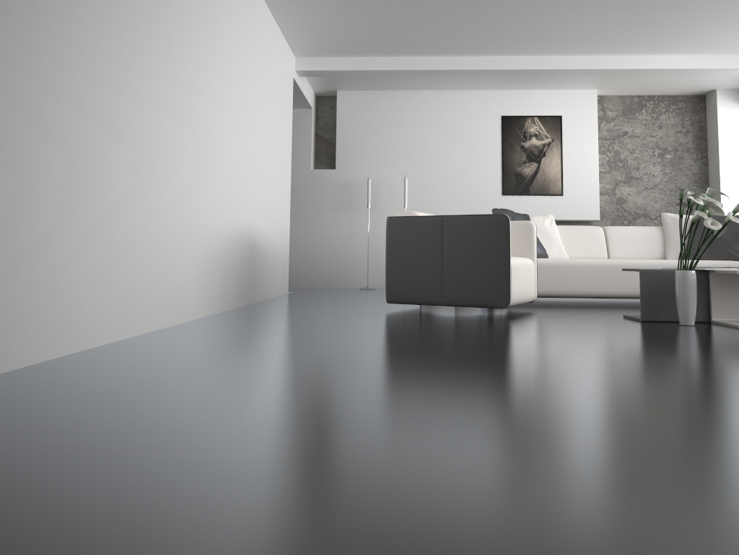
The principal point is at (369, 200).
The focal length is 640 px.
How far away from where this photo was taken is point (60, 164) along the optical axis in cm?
220

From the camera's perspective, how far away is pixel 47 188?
2.12m

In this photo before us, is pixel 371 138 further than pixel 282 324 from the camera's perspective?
Yes

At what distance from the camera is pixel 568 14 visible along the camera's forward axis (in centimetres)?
553

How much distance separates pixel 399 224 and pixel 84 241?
96.8 inches

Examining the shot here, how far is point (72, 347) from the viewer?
229cm

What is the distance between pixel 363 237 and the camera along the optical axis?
792 cm

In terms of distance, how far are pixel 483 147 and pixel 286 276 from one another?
3.09 metres

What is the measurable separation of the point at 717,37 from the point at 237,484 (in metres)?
6.48

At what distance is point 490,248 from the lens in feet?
13.6

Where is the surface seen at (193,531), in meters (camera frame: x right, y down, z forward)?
(-0.22, 0.42, 0.81)

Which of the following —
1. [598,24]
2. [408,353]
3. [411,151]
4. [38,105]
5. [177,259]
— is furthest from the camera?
[411,151]

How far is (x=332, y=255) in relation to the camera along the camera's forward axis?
791cm

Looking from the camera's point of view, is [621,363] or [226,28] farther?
[226,28]

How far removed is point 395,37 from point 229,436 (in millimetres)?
5344

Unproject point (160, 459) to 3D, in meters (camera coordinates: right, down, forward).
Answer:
(-0.36, 0.45, 1.10)

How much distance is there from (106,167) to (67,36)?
1.76ft

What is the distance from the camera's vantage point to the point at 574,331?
3243 millimetres

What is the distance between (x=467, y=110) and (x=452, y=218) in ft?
13.0

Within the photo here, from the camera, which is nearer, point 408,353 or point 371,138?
point 408,353

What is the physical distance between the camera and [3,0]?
1885 millimetres

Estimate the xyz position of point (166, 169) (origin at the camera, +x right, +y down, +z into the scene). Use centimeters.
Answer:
(-101, -16, 317)

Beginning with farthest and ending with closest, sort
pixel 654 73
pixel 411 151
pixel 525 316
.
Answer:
pixel 411 151
pixel 654 73
pixel 525 316
